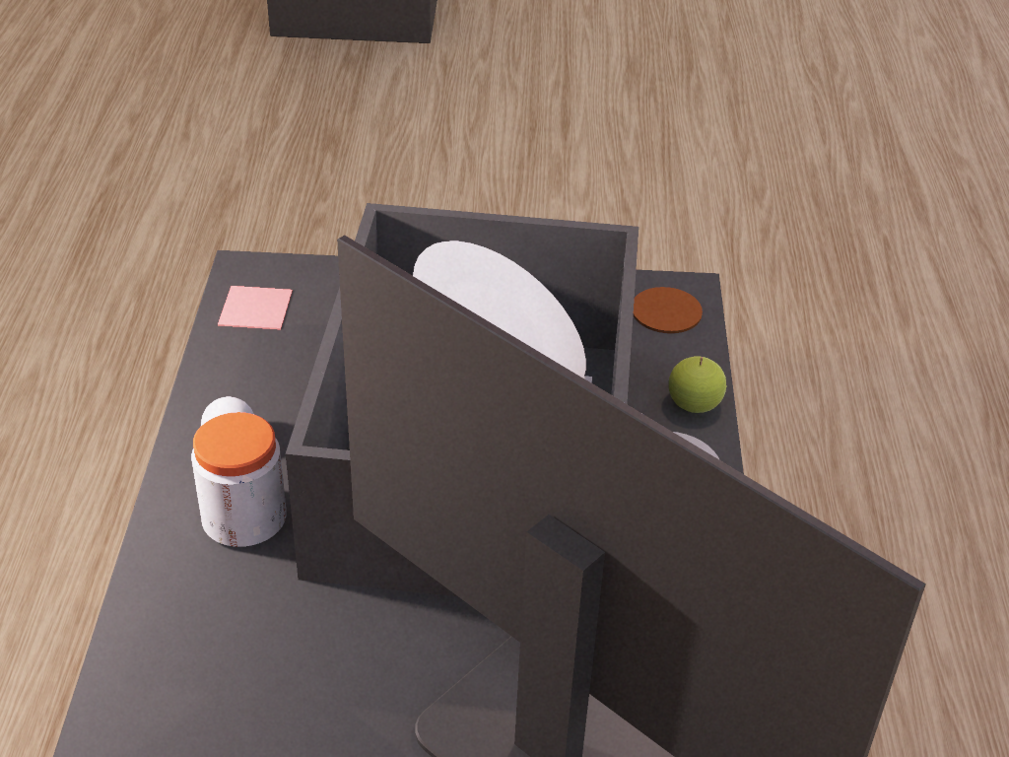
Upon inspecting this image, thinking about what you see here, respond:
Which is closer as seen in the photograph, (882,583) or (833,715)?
(882,583)

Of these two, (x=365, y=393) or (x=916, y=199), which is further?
(x=916, y=199)

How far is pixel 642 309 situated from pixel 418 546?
575 mm

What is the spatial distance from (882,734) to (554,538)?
4.476 ft

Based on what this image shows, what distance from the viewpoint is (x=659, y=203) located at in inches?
130.48

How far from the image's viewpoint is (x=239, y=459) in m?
1.34

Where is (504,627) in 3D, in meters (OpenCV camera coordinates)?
(0.000, 0.210, 1.205)

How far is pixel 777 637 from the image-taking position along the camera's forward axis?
3.138ft

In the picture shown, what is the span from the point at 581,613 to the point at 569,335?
1.585 ft

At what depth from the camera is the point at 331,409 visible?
140.7 cm

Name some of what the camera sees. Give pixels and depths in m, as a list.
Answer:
- coaster [667,309]: 1.710 m

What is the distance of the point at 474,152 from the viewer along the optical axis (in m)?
3.46

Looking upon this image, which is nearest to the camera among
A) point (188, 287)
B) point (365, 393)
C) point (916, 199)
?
point (365, 393)

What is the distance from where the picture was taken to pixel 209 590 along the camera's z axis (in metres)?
1.37

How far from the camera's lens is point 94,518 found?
2517 millimetres

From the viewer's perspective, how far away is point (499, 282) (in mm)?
1496

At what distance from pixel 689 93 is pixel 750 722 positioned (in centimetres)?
287.0

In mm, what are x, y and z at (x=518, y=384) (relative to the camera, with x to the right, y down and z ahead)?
(10, 5, 1022)
